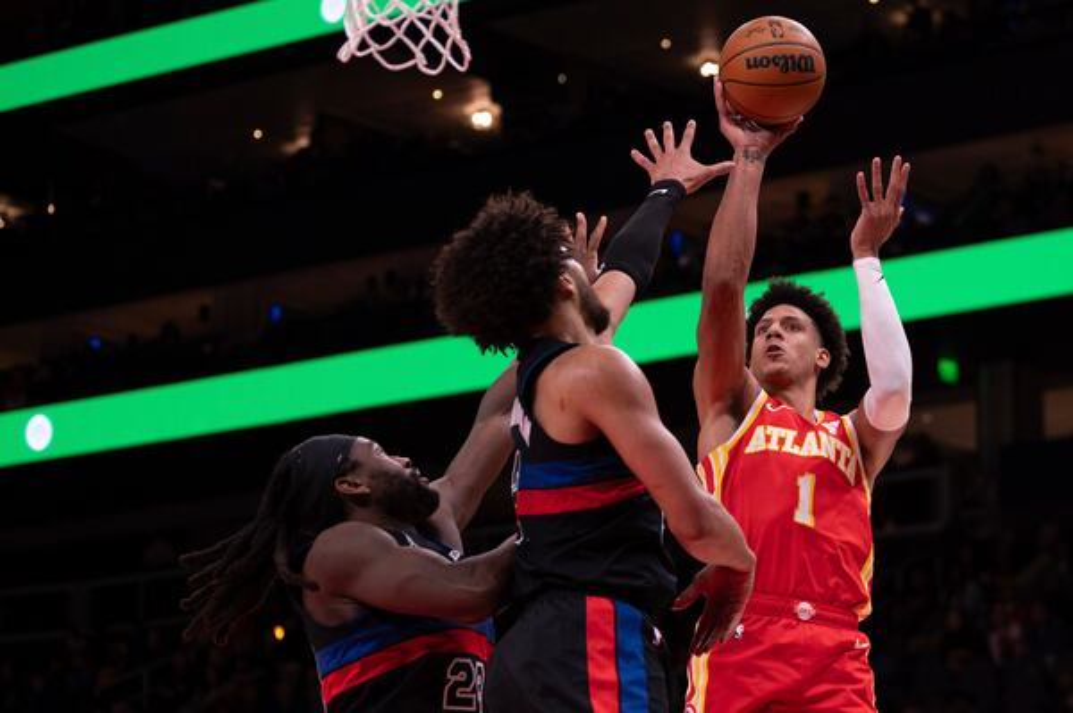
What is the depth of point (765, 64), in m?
4.906
